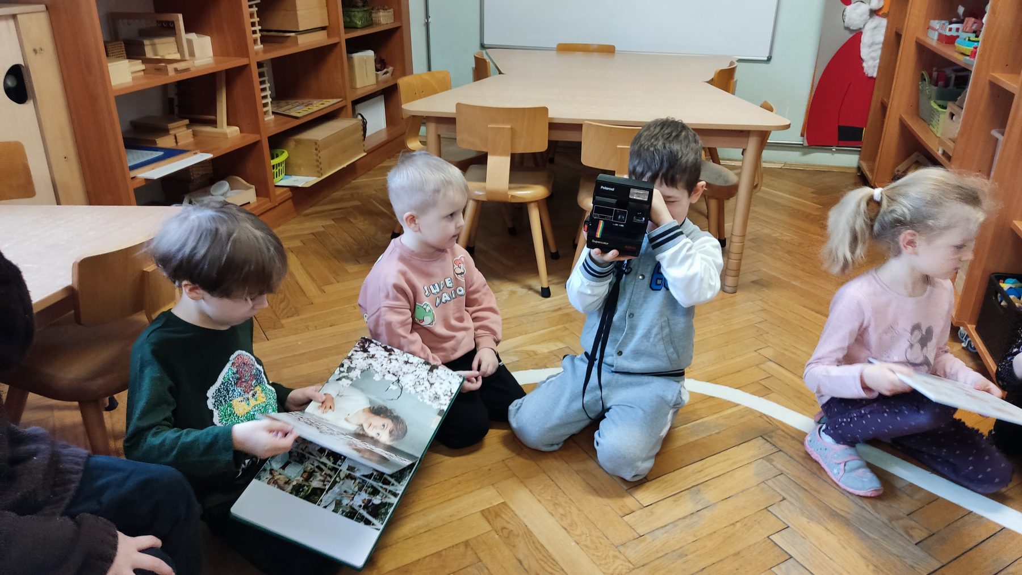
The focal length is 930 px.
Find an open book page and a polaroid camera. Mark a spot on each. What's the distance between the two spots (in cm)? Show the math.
Open book page: at (379, 407), depth: about 171.7 cm
Polaroid camera: at (618, 214), depth: about 165.4 cm
Difference in the image plane: about 55.7 cm
Depth difference = 171.7 - 165.4 = 6.3 cm
Total distance = sqrt(difference in the image plane^2 + depth difference^2) = sqrt(55.7^2 + 6.3^2) = 56.1 cm
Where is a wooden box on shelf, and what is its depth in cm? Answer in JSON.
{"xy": [322, 146], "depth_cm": 339.9}
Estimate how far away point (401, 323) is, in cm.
186.0
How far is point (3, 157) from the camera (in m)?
1.848
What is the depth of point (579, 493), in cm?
179.9
